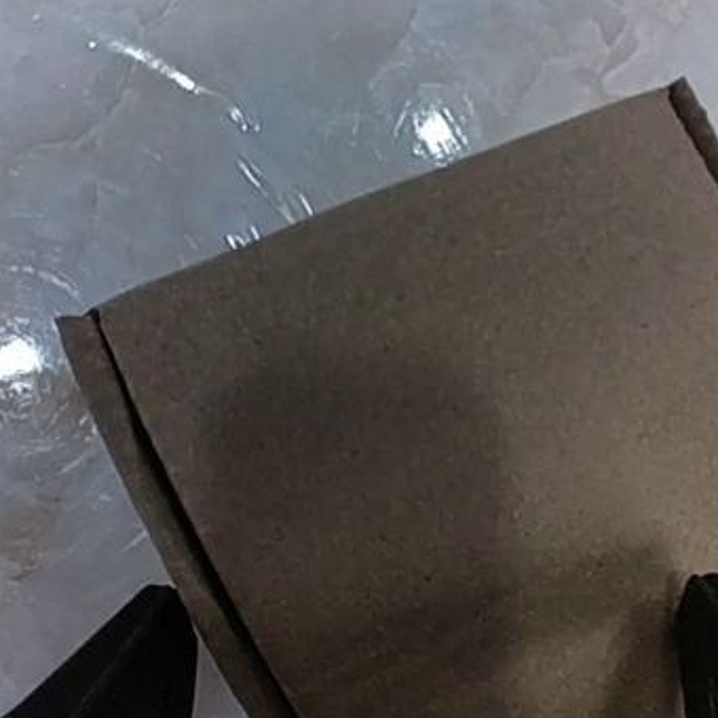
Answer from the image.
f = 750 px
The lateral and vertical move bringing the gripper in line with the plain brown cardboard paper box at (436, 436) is 0 millimeters to the right and 26 millimeters up.
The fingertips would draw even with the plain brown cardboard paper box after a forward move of 10 millimeters.
